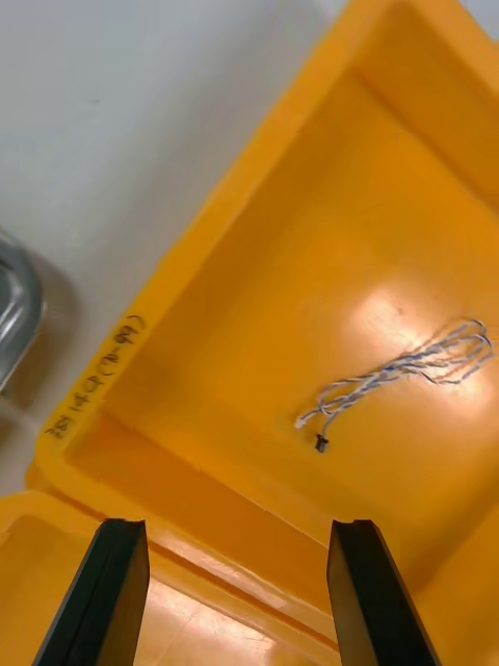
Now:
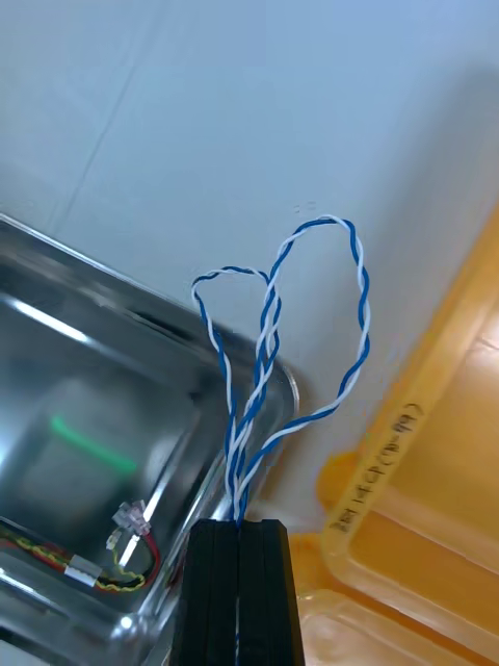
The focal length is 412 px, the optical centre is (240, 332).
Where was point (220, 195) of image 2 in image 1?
out of view
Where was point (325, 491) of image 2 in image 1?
hidden
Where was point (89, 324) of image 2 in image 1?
out of view
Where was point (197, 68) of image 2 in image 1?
out of view
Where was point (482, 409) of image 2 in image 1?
[252, 341]
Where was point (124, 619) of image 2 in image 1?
out of view
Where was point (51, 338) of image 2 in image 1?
out of view
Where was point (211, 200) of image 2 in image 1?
out of view
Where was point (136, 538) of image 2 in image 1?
out of view
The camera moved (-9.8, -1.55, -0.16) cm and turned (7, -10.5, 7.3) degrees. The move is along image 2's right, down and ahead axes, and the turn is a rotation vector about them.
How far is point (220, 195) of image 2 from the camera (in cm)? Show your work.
Match in image 1: out of view, so can't triangulate
Depth by eye ≈ 26.0 cm
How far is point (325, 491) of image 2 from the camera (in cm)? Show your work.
Match in image 1: hidden, so can't triangulate
Depth by eye ≈ 27.1 cm
